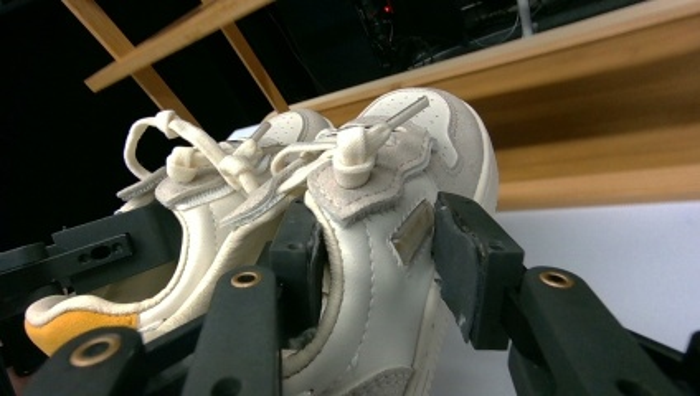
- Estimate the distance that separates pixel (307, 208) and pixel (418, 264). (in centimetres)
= 3
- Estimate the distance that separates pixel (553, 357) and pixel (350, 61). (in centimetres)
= 177
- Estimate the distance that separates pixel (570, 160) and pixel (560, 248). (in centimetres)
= 7
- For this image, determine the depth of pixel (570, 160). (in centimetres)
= 25
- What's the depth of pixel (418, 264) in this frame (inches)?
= 4
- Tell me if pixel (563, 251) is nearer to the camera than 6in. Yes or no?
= No.
